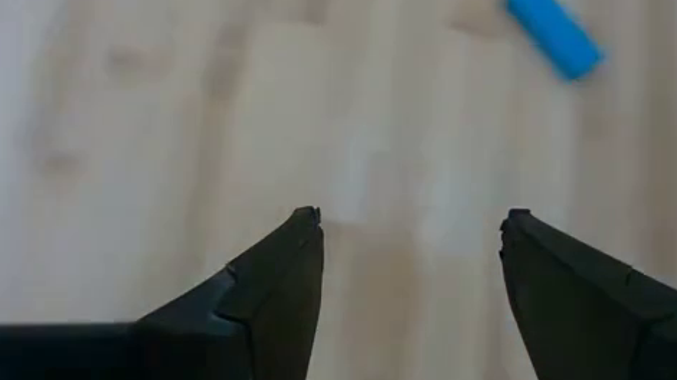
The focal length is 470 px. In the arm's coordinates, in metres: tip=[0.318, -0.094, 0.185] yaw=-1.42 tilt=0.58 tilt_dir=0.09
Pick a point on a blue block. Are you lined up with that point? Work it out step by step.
Blue block: pixel (558, 33)
Spot straight below the gripper: (376, 246)
Gap right in the picture ~ 0.120 m
Gap up in the picture ~ 0.139 m
Picture right, in the arm's axes = (cos(yaw), sin(yaw)) = (cos(-1.42), sin(-1.42)) = (0.150, -0.989)
Picture up, in the arm's axes = (-sin(yaw), cos(yaw)) = (0.989, 0.150)
Move = gap right * picture right + gap up * picture up = 0.120 * (0.150, -0.989) + 0.139 * (0.989, 0.150) = (0.155, -0.098) m
Target = tip + move = (0.318, -0.094) + (0.155, -0.098) = (0.473, -0.192) m
Length of the move = sqrt(0.155**2 + (-0.098)**2) = 0.183 m
Lined up (within 0.02 m)? 0.183 >= 0.02, so no
